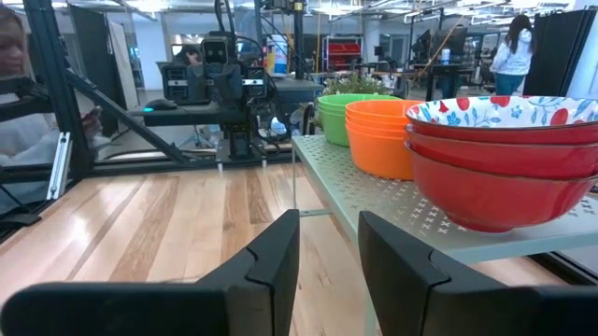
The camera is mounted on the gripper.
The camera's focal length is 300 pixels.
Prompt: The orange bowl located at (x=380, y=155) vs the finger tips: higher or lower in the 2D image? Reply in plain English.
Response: The orange bowl located at (x=380, y=155) is higher in the 2D image.

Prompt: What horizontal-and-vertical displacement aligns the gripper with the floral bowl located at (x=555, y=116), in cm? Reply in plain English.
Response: 18 centimeters right and 1 centimeter up to line up with the floral bowl located at (x=555, y=116).

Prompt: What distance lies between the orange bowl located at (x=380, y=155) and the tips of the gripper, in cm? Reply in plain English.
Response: 21 centimeters in a straight line.

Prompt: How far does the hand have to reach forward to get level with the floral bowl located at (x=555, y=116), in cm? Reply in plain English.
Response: 13 centimeters from the fingertips.

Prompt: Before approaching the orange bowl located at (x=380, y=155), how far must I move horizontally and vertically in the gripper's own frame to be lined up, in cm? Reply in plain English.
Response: To center the orange bowl located at (x=380, y=155) on the tool axis, the gripper moves 7 centimeters right and 4 centimeters down.

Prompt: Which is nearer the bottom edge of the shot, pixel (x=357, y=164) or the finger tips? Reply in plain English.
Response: The finger tips are closer to the bottom edge than pixel (x=357, y=164).

